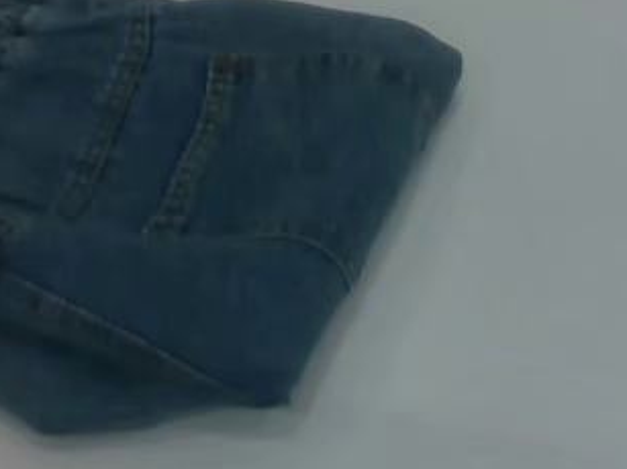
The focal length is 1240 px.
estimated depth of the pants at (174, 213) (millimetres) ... 554
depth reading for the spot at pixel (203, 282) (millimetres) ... 519
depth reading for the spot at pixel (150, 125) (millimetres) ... 597
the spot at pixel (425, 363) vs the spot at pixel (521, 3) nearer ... spot at pixel (425, 363)
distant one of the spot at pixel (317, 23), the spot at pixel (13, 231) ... spot at pixel (317, 23)
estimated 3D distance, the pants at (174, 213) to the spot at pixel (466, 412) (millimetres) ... 158
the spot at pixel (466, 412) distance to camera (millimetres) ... 497
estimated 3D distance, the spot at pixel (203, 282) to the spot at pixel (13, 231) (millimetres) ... 83
